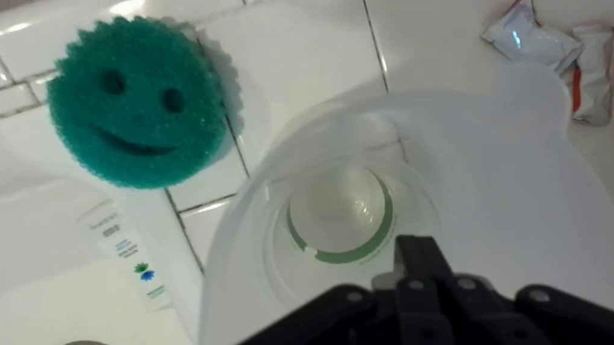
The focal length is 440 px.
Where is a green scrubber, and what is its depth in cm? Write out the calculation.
Position in the image: (135, 92)
Endpoints: (52, 119), (220, 87)
Apparent size = sqrt((220 - 52)^2 + (119 - 87)^2) = 171 px
True size: about 9.4 cm
Distance = focal length * true size / apparent size = 440 * 9.4 / 171 = 24.2 cm
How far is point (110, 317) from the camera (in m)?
0.535
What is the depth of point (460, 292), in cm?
12.3
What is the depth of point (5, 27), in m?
0.271
